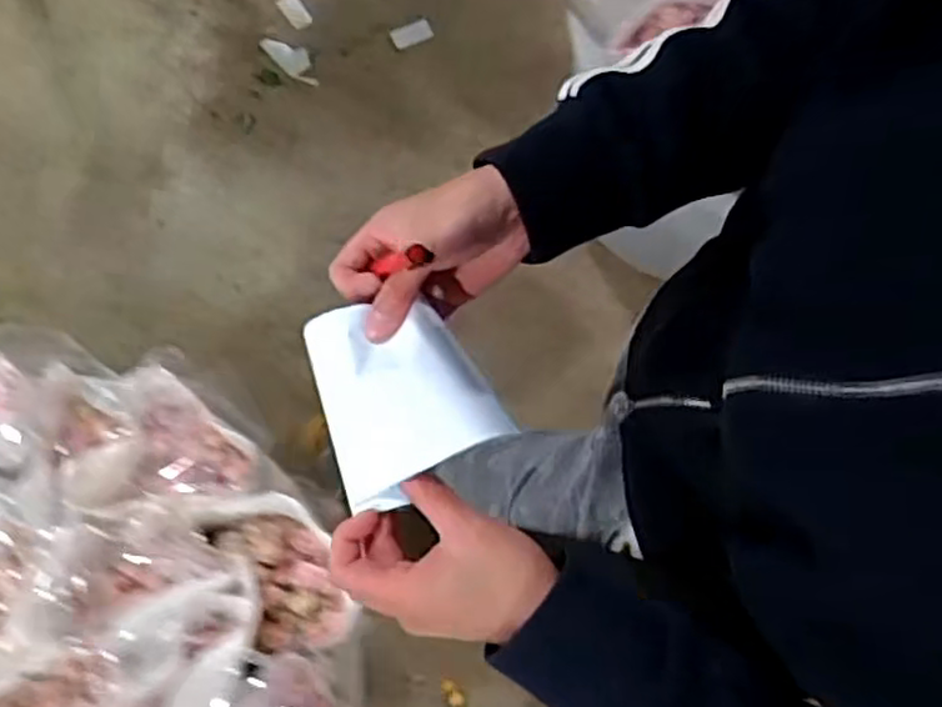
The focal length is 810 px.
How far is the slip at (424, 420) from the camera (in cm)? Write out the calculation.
Opposite edges: (325, 312), (431, 469)
True size ≈ 9.7 cm
Apparent size = √((431 − 325)² + (469 − 312)²) = 189 px
Depth = focal length × true size / apparent size = 810 × 9.7 / 189 = 41.6 cm
